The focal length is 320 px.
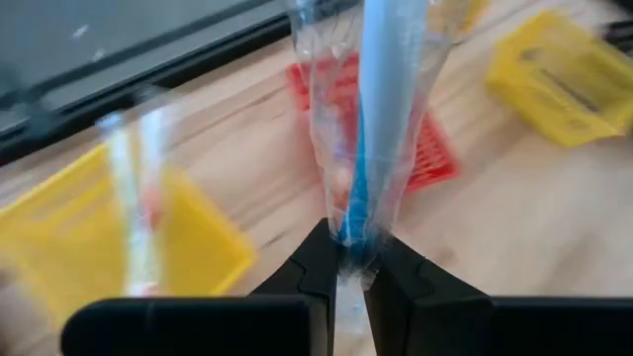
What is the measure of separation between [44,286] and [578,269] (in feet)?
1.458

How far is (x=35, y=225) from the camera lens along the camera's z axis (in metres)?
0.235

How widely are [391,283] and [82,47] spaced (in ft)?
1.412

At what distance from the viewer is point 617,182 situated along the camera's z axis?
355 mm

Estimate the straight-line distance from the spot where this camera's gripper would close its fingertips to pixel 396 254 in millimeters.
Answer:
34

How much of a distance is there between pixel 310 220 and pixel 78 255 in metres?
0.189

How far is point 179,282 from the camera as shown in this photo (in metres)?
0.259

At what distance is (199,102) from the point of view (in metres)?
0.342

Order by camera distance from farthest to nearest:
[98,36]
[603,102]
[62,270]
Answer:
1. [603,102]
2. [98,36]
3. [62,270]

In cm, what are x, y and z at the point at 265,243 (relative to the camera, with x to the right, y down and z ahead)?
(-4.8, 5.6, 28.6)

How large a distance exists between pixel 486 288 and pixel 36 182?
0.419m

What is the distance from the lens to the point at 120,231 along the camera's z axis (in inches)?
10.50

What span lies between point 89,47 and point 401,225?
387 millimetres

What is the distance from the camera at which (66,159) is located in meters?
0.299

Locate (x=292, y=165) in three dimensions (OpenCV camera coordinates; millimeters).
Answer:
(-27, -15, 322)

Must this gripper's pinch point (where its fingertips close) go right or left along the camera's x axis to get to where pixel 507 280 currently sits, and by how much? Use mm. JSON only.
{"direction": "right", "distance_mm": 165}

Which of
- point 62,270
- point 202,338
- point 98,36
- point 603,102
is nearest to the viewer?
point 202,338

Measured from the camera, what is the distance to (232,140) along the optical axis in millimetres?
326

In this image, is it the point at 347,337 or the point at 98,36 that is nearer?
the point at 347,337

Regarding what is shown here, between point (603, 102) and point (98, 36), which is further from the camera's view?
point (603, 102)

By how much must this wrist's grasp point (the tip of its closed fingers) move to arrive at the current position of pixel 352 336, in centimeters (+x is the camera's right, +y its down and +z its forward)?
(1.7, 10.8, 15.2)

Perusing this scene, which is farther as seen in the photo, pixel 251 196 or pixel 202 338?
pixel 251 196

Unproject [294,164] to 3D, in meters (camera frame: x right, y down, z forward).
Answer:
(-0.025, -0.016, 0.322)

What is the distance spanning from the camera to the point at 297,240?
0.953ft

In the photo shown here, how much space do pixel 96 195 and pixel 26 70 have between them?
0.632ft

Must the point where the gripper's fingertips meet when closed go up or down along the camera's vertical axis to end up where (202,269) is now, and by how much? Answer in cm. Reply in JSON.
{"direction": "down", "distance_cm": 5.4}

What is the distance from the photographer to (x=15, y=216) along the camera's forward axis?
0.732 ft
